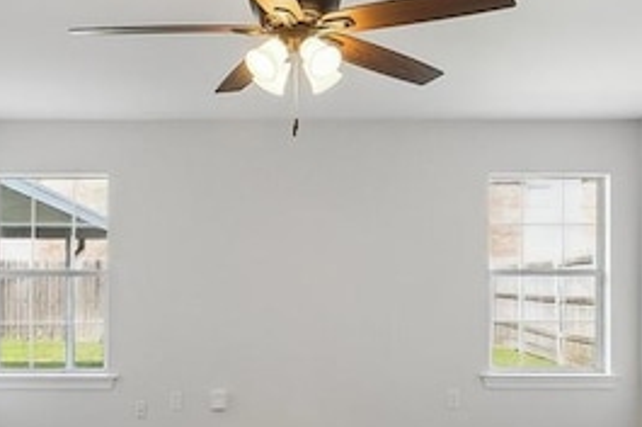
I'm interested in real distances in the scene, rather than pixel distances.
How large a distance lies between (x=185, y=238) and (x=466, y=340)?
2.26m

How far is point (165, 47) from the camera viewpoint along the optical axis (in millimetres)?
4324

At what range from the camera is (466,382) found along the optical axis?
6160mm

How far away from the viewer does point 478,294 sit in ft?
20.5

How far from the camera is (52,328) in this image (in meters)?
6.01

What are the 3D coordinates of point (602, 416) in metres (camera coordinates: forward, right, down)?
(6.22, 2.10, 1.54)

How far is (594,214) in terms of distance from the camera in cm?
656

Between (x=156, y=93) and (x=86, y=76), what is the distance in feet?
1.87

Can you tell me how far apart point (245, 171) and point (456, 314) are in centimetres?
193

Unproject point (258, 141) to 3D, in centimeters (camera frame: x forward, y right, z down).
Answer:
(621, -49, -53)

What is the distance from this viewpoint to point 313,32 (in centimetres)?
301

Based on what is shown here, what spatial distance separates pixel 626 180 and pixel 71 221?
4.25 metres

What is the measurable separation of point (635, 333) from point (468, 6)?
14.1 ft

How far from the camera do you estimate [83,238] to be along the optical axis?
613cm

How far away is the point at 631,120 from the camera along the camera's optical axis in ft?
21.3

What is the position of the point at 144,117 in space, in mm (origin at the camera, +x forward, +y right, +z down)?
(6028, -1329, -703)

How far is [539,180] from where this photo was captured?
6523 millimetres

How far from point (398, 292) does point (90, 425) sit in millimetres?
2536
